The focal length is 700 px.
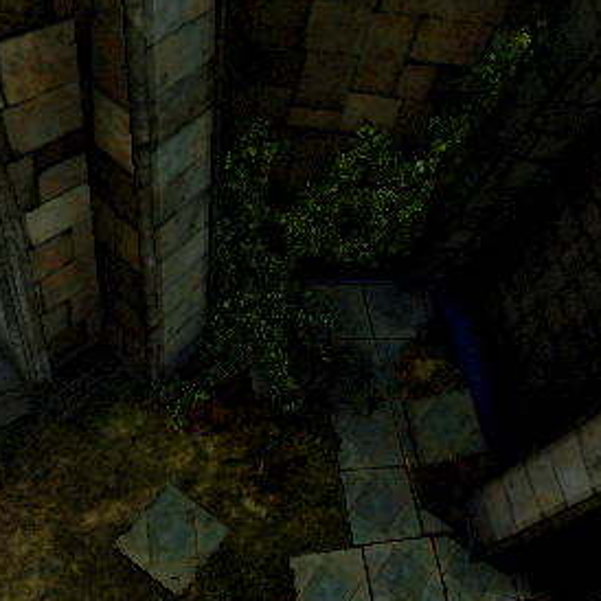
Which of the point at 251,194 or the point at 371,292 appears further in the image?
the point at 371,292

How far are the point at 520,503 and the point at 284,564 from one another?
94.3 inches

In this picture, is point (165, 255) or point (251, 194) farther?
point (251, 194)

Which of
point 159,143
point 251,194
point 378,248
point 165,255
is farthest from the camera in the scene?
point 378,248

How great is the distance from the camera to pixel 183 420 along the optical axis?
726 centimetres

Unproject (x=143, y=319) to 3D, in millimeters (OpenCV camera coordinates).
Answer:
(-1378, 195, 6355)

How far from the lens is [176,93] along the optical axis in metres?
4.94

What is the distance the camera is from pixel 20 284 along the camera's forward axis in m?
5.77

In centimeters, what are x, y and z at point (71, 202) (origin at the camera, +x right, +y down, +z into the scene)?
(-178, -74, 571)

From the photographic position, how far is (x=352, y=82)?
6.94 metres

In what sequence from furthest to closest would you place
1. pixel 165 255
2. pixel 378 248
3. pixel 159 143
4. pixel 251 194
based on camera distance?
1. pixel 378 248
2. pixel 251 194
3. pixel 165 255
4. pixel 159 143

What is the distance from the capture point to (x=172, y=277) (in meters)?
6.30

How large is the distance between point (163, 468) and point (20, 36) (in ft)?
13.9

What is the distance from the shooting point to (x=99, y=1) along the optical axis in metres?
4.38

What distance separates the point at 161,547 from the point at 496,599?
3496 mm

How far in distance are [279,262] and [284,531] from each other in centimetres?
311

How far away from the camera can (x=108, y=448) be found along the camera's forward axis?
23.6ft

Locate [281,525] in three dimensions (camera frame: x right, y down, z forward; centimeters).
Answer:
(-17, 230, 696)

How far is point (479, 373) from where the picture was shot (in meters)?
8.35

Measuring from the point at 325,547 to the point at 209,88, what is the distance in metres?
4.43

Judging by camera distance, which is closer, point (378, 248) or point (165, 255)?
point (165, 255)

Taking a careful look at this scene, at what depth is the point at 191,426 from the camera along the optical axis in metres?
7.33

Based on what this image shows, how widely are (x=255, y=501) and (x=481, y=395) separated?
3.01 metres
